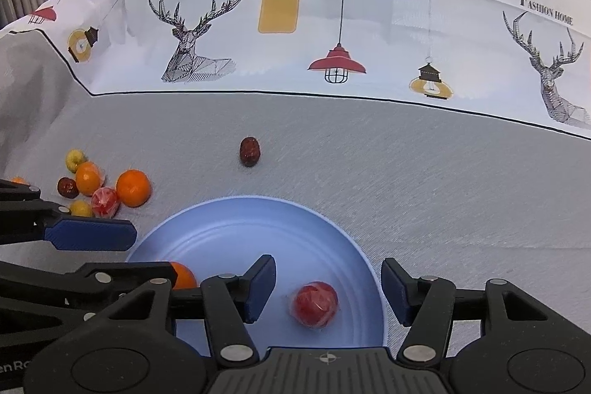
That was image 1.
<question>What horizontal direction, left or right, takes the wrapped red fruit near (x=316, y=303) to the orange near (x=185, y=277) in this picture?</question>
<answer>Left</answer>
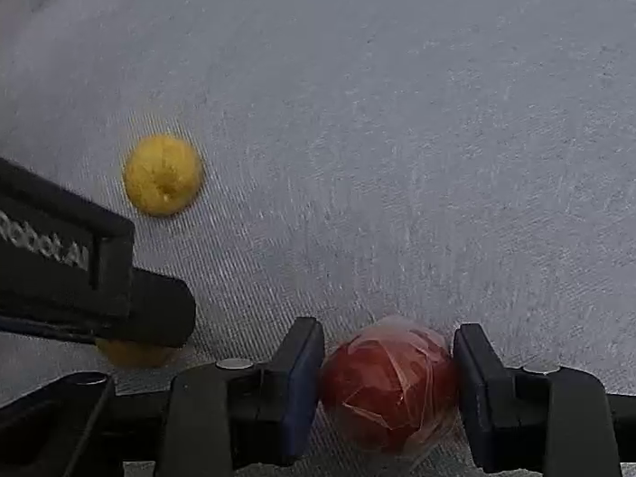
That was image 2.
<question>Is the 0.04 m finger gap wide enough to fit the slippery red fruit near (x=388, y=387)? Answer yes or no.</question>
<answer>Yes</answer>
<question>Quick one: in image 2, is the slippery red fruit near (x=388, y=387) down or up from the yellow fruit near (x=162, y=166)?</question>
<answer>Down</answer>
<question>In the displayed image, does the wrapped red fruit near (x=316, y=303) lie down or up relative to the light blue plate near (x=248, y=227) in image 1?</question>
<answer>Down</answer>
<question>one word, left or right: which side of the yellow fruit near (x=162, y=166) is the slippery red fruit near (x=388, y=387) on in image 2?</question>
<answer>Right</answer>
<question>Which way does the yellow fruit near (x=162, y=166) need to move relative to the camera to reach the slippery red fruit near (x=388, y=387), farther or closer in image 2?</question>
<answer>Closer</answer>
